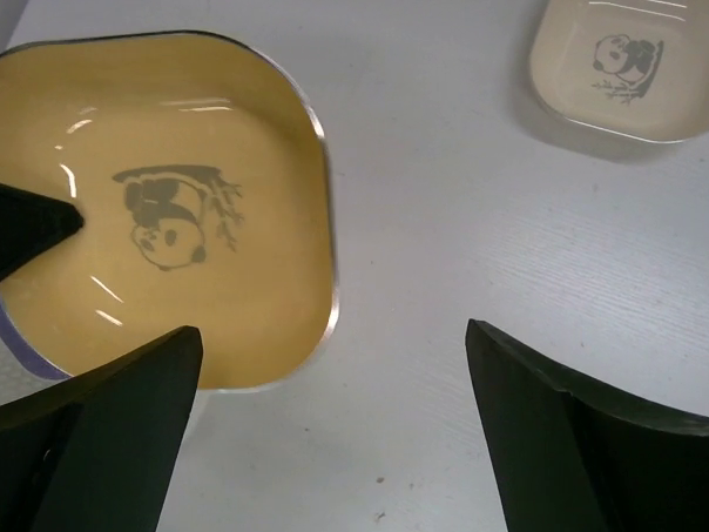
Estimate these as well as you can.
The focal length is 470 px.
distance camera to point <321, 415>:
37.5 cm
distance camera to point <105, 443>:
9.0 cm
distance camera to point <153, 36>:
16.1 cm
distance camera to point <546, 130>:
37.4 cm
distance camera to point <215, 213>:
20.5 cm
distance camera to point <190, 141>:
19.7 cm
